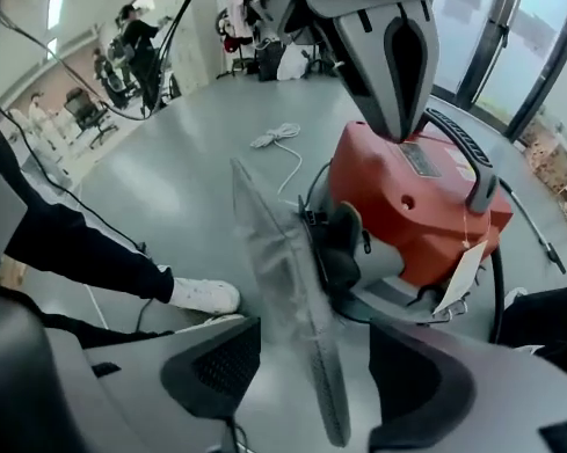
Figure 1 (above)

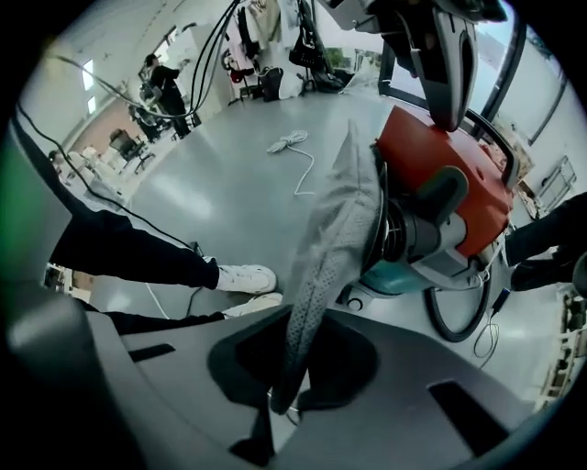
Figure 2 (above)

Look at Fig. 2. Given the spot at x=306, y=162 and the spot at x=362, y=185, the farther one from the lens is the spot at x=306, y=162.
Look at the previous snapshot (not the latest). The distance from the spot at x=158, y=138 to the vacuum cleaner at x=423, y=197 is 160 centimetres.
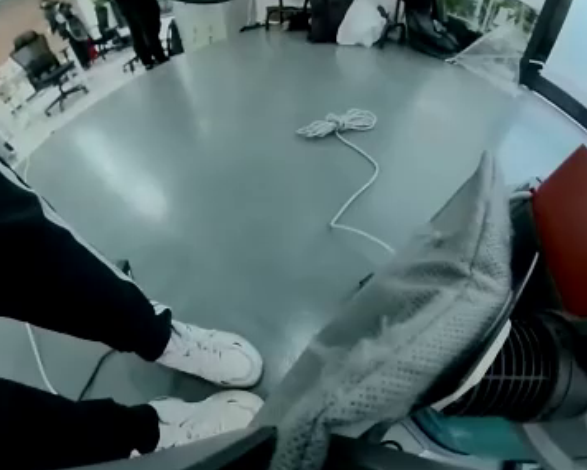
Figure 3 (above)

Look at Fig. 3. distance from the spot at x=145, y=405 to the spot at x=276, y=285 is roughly 34 centimetres
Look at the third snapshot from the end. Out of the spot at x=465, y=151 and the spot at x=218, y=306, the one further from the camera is the spot at x=218, y=306.
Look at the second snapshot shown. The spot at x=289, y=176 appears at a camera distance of 66 centimetres.
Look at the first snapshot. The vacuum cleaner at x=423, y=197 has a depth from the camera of 11 centimetres.
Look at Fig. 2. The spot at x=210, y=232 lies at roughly 58 centimetres from the camera.
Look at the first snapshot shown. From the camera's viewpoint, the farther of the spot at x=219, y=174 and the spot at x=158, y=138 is the spot at x=158, y=138.
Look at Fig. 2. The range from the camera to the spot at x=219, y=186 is 70 centimetres.
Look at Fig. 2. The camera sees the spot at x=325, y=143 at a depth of 76 centimetres.
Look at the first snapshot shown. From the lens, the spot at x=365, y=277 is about 14 centimetres away.
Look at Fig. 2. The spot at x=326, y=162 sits 67 centimetres from the camera.
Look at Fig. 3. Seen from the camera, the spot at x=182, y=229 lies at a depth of 63 centimetres.
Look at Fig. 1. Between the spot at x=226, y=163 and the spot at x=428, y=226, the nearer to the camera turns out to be the spot at x=428, y=226.
